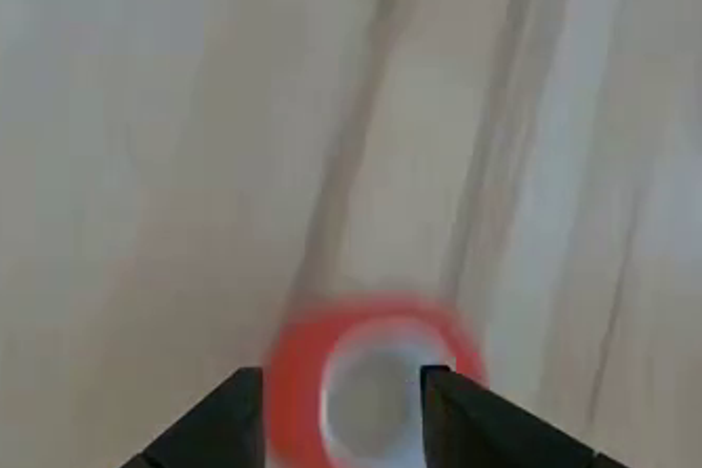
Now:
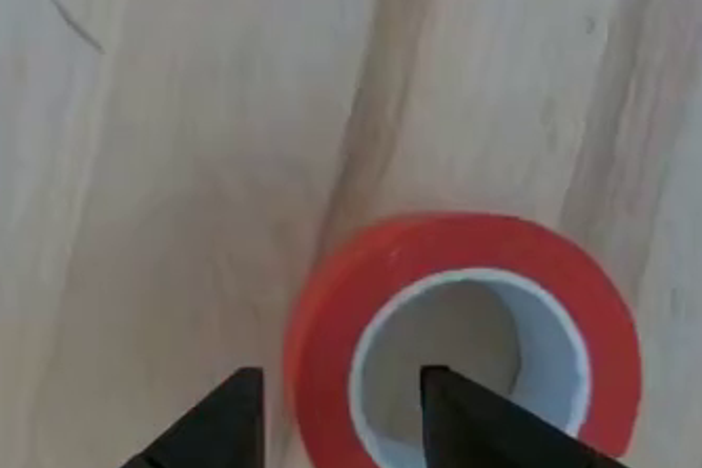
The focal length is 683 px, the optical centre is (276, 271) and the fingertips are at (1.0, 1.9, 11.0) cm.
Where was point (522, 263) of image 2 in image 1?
[420, 330]
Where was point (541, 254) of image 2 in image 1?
[431, 323]
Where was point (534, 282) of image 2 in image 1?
[428, 340]
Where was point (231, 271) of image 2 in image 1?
[226, 335]
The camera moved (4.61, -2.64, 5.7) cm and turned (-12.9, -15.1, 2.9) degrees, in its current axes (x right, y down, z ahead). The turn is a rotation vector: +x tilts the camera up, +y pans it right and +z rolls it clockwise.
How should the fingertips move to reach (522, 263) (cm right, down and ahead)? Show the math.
Same point in image 1: (420, 330)
Lens distortion: small
With the camera's turn undone = (420, 330) rotated by (12.9, 15.1, -2.9) degrees = (626, 160)
Shift in x = 626 − 522 = 104 px
Pixels from centre = 626 − 276 = 350 px
Depth = (focal length × move right − pixels from centre × move ahead) / shift = (683 × 4.61 − 350 × 5.7) / 104 = (3148.63 − 1995) / 104 = 1153.63 / 104 = 11.1 cm
Right of the camera = (x − centre x) × depth / focal length = (522 − 276) × 11.1 / 683 = 4.0 cm
Down from the camera = (y − centre y) × depth / focal length = (263 − 271) × 11.1 / 683 = -0.1 cm
Offset = (right, down, depth) − fingertips = (4.0, -0.1, 11.1) − (1.0, 1.9, 11.0) = (3.0, -2.0, 0.1) cm
Is that point where the fingertips would close? no
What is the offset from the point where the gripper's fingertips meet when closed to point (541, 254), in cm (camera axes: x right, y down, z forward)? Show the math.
Same point in image 1: (431, 323)
Lens distortion: small
With the camera's turn undone = (431, 323) rotated by (12.9, 15.1, -2.9) degrees = (640, 151)
Shift in y = 151 − 254 = -103 px
Pixels from centre = 151 − 271 = -120 px
Depth = (focal length × move down − pixels from centre × move ahead) / shift = (683 × (-2.64) − (-120) × 5.7) / (-103) = (-1803.12 − (-684)) / (-103) = -1119.12 / (-103) = 10.9 cm
Right of the camera = (x − centre x) × depth / focal length = (541 − 276) × 10.9 / 683 = 4.2 cm
Down from the camera = (y − centre y) × depth / focal length = (254 − 271) × 10.9 / 683 = -0.3 cm
Offset = (right, down, depth) − fingertips = (4.2, -0.3, 10.9) − (1.0, 1.9, 11.0) = (3.2, -2.2, -0.1) cm
Is that point where the fingertips would close? no
